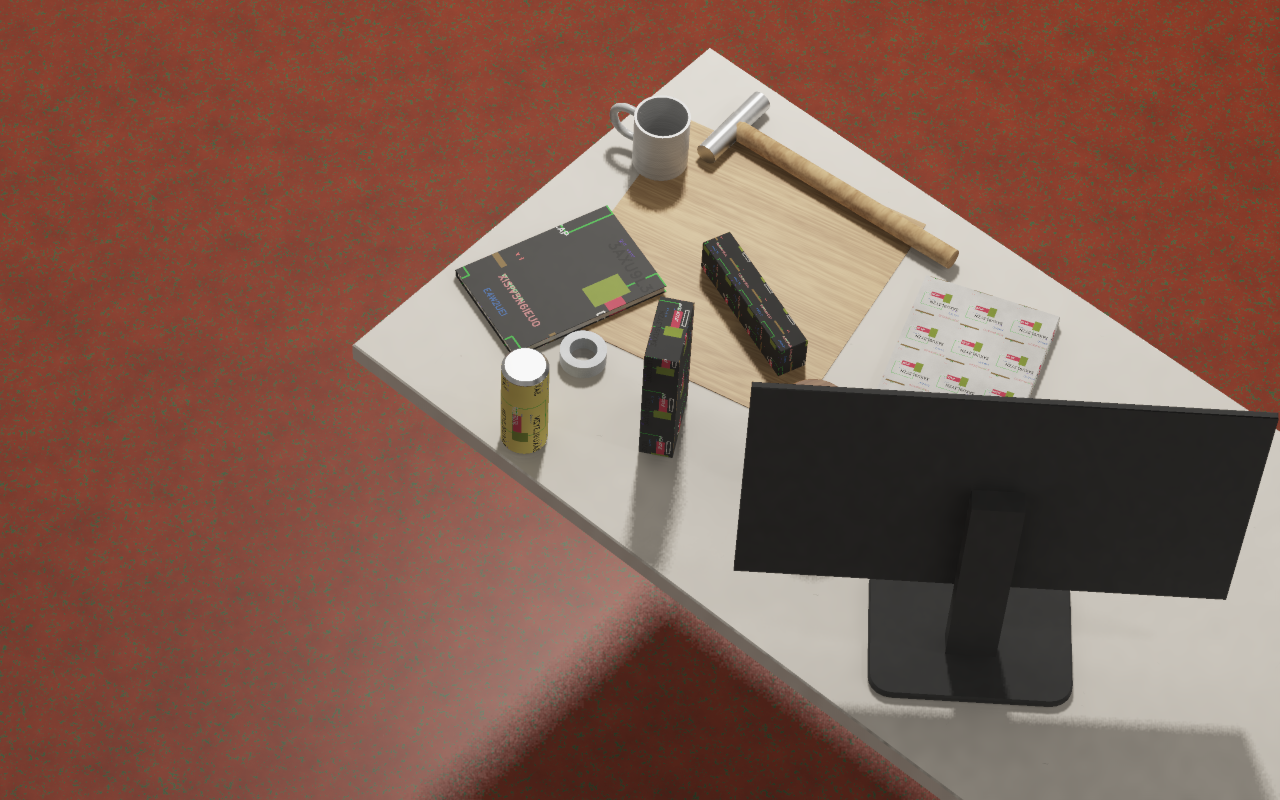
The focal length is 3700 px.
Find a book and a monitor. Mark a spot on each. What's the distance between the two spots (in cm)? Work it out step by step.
Book: at (560, 280), depth: about 426.3 cm
Monitor: at (992, 520), depth: about 377.5 cm
Difference in the image plane: about 52.1 cm
Depth difference = 426.3 - 377.5 = 48.8 cm
Distance = sqrt(difference in the image plane^2 + depth difference^2) = sqrt(52.1^2 + 48.8^2) = 71.4 cm
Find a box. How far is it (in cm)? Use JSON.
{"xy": [666, 376], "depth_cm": 401.5}
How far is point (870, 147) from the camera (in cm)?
535.1
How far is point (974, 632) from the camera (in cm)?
394.1
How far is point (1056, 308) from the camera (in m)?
4.280
